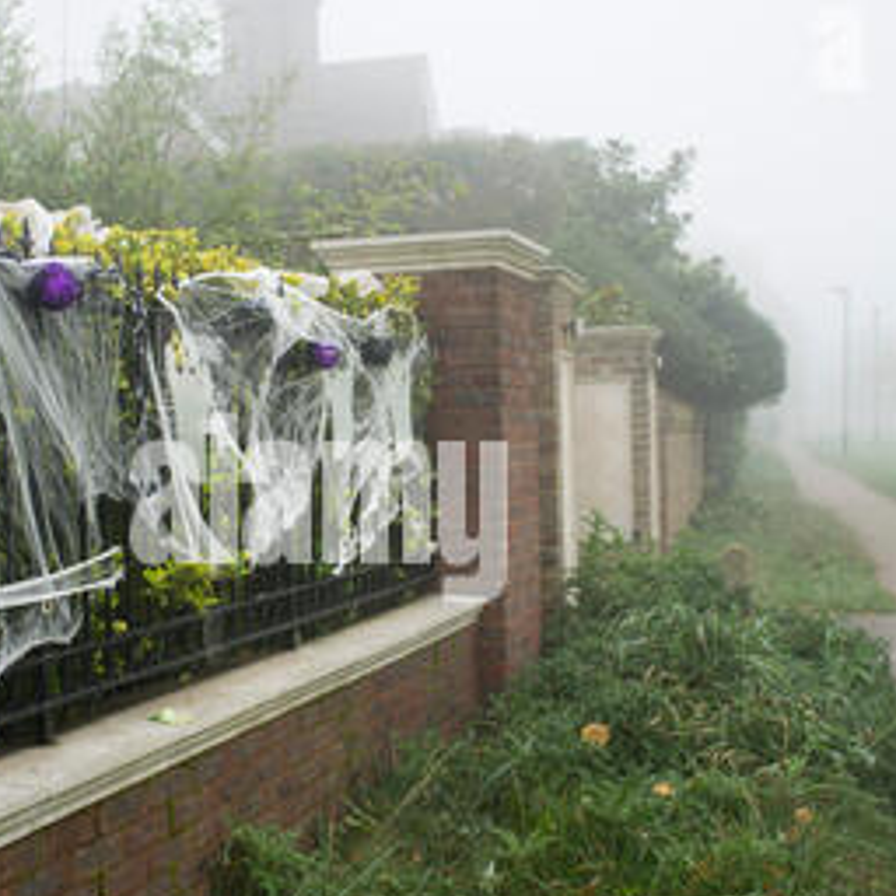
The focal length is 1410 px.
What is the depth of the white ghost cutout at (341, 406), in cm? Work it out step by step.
Edge pixels: (338, 361), (340, 452)
Real span ≈ 38.1 cm
Span in pixels = sqrt((340 - 338)^2 + (452 - 361)^2) = 91 px
Distance = focal length * real span / span in pixels = 1410 * 38.1 / 91 = 590.3 cm
